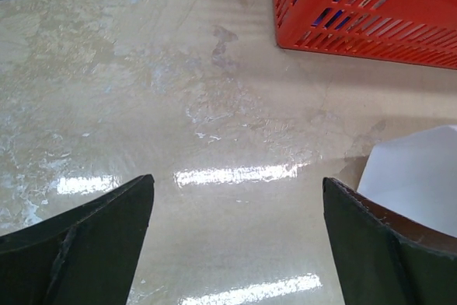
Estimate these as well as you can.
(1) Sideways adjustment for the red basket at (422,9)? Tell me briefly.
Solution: Approximately 181 mm to the right.
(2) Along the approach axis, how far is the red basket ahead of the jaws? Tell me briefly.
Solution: 214 mm.
